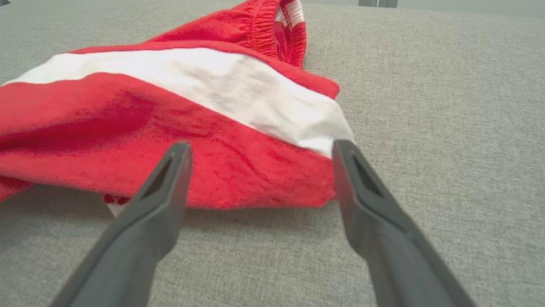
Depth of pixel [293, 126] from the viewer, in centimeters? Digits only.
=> 16.8
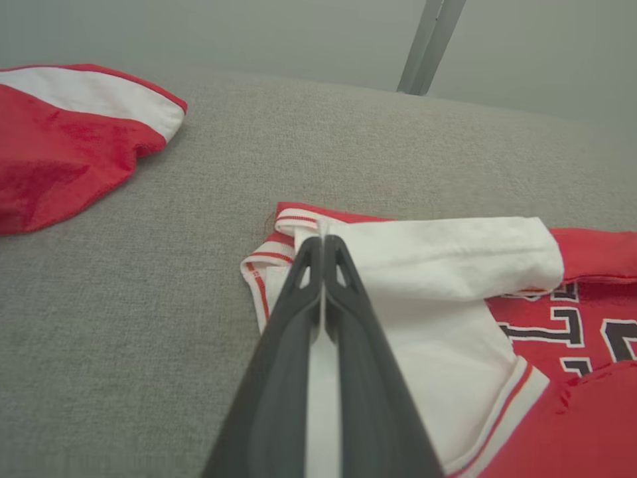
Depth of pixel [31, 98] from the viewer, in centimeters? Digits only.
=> 19.9
